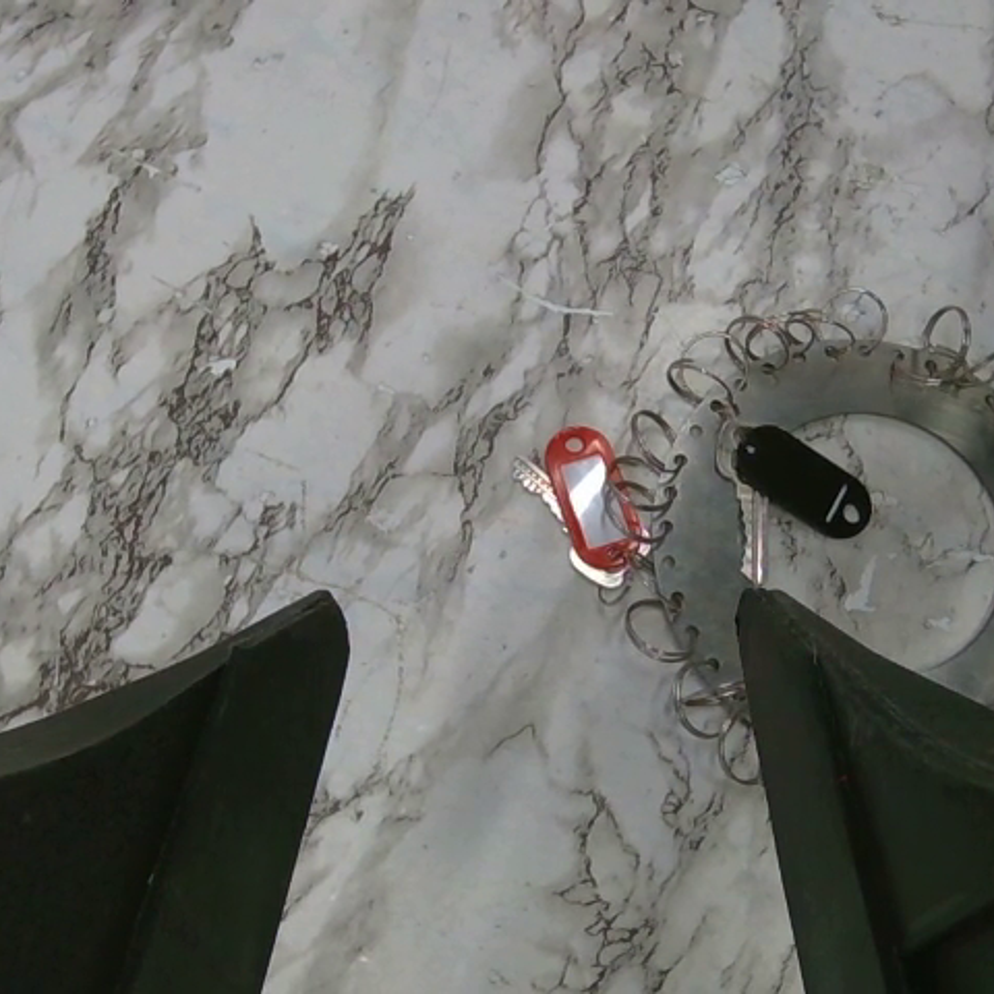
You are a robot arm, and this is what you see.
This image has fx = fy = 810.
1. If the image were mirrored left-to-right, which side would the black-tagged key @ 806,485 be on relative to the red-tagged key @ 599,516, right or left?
left
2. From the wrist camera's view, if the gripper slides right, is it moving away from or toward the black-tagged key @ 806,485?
toward
